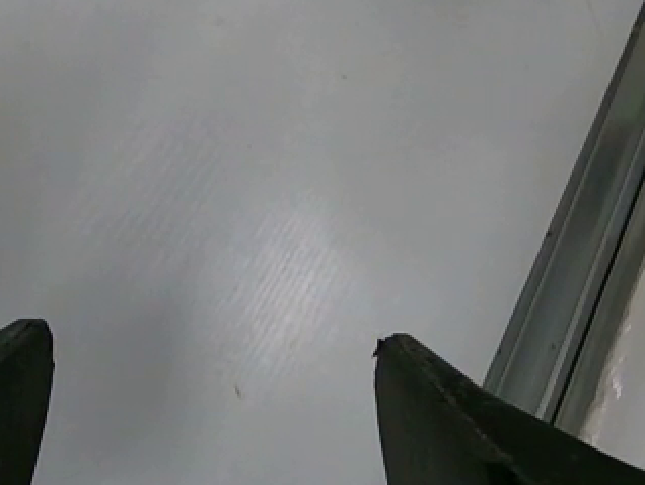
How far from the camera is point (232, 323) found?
0.32 metres

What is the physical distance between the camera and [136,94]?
30.4cm

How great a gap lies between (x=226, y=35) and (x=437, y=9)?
0.385ft

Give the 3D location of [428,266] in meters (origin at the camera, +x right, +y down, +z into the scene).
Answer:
(0.048, 0.011, 0.373)

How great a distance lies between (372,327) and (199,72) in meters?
0.13

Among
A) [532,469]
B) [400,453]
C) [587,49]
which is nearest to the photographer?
[532,469]

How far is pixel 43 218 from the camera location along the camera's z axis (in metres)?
0.28

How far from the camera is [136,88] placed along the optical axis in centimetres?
30.4

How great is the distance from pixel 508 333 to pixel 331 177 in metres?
0.12

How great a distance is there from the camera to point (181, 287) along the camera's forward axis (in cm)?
30.5

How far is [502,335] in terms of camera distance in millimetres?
392

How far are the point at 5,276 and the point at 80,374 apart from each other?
44 millimetres

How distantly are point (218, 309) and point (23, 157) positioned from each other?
0.309 feet

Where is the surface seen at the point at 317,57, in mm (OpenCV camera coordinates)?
(-3, -81, 352)

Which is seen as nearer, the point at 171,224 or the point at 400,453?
the point at 400,453

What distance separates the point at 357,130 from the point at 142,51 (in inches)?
4.05

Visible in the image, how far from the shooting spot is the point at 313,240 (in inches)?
13.39

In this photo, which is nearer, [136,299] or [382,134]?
[136,299]

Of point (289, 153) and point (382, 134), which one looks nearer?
point (289, 153)

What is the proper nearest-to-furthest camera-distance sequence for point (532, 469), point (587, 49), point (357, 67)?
point (532, 469) < point (357, 67) < point (587, 49)

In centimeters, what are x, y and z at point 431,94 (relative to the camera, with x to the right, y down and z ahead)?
(5.0, -7.0, 38.5)

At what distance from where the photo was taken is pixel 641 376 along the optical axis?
0.43 metres

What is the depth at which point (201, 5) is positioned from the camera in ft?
1.06
